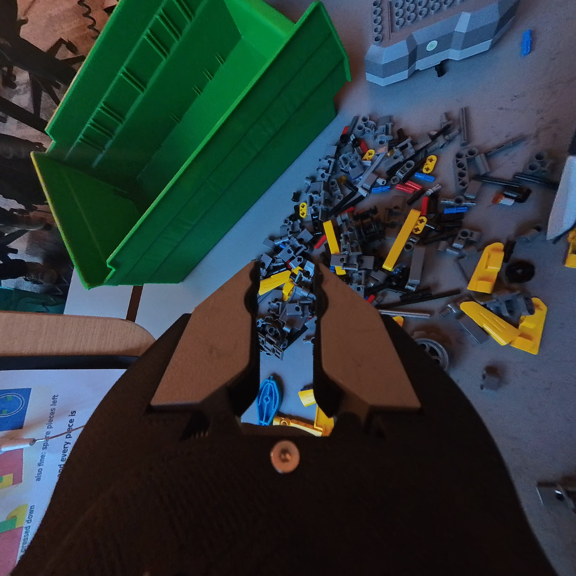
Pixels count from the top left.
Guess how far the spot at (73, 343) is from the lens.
~7.8 inches

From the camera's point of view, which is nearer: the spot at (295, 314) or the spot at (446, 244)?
the spot at (446, 244)

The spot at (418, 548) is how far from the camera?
~1.5 inches

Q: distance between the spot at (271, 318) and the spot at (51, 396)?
~7.3 inches

